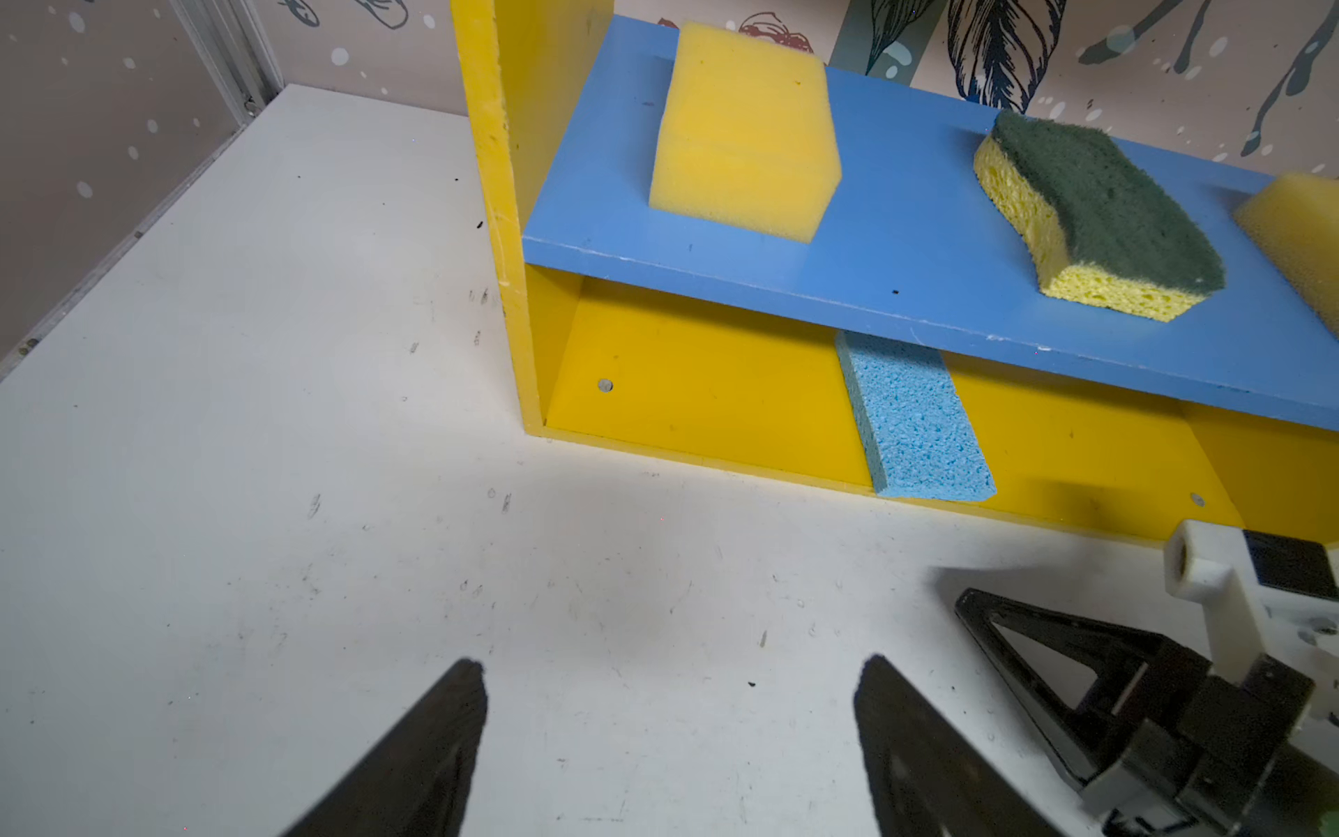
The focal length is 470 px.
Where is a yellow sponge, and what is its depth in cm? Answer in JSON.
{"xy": [746, 152], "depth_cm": 17.7}
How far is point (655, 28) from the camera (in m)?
0.285
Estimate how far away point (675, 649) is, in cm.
24.4
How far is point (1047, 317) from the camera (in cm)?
20.0
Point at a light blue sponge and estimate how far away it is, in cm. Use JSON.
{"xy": [923, 451], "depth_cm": 30.2}
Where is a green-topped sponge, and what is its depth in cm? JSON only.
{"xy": [1123, 254], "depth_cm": 19.4}
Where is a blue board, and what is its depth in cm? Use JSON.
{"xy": [913, 268], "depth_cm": 20.4}
